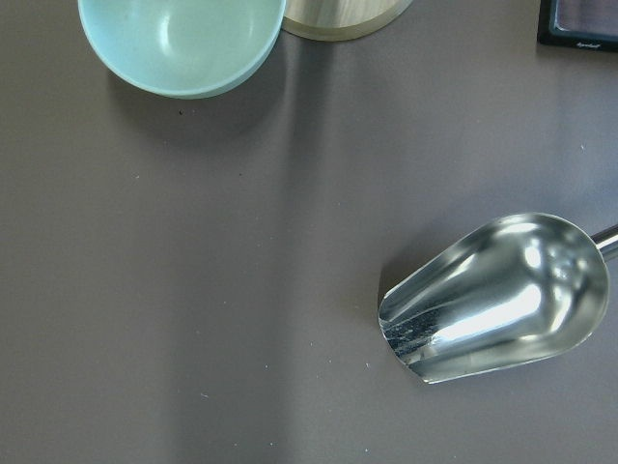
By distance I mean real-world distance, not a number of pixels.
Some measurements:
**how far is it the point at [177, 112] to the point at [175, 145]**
2.8 cm

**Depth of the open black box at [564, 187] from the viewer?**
no open black box in this image

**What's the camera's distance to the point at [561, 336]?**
31.3 cm

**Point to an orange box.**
can't see any orange box

